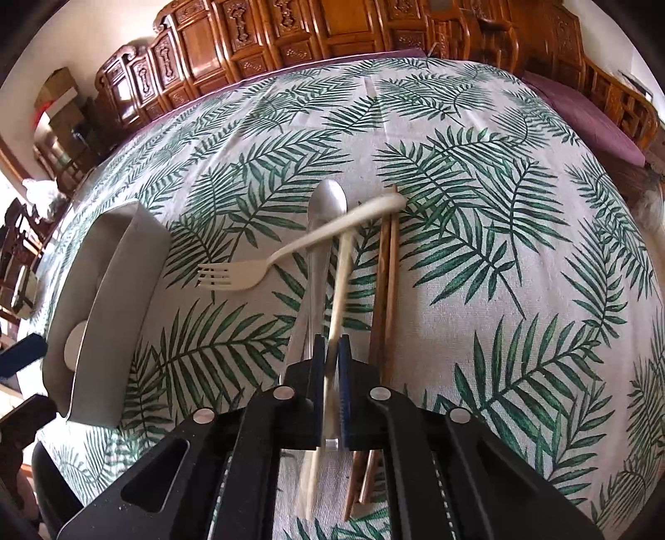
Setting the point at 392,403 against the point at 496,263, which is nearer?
the point at 392,403

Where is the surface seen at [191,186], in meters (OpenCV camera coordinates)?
(-0.162, -0.109, 0.253)

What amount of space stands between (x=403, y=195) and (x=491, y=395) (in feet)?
0.48

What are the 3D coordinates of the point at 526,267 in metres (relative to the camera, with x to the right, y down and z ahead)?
(0.129, -0.009, 0.133)

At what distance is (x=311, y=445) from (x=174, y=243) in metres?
0.22

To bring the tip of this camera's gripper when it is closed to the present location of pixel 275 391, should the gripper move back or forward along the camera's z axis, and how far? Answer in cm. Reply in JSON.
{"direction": "back", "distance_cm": 5.1}

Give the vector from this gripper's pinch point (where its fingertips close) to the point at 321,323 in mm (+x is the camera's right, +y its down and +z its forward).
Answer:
(-7, -12, 17)

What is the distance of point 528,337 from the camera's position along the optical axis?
0.11 m

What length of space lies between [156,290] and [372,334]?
187 millimetres

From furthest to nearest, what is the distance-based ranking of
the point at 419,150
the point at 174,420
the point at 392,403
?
the point at 419,150 > the point at 174,420 > the point at 392,403

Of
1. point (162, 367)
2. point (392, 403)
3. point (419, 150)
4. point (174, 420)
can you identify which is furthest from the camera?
point (419, 150)

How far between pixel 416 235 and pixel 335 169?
0.10m

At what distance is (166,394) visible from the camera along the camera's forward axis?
14.3 cm

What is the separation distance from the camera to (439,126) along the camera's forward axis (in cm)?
21.6

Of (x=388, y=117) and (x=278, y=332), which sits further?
(x=388, y=117)

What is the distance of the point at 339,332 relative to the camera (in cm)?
13.8

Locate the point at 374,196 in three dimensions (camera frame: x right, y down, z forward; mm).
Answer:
(33, -63, 184)

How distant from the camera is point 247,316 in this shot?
0.16 meters

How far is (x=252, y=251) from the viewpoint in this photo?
0.601 ft

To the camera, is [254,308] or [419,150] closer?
[254,308]

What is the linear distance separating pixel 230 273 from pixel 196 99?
54.78 inches

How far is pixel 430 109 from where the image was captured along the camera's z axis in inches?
9.26

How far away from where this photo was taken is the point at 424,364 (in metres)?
0.12

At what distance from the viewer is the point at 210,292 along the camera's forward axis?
174 millimetres

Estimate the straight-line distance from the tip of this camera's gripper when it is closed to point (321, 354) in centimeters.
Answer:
2.7

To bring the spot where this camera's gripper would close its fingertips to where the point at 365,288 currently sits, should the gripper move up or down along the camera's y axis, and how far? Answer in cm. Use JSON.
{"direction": "up", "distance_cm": 3.2}

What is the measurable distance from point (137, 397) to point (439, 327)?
0.739 ft
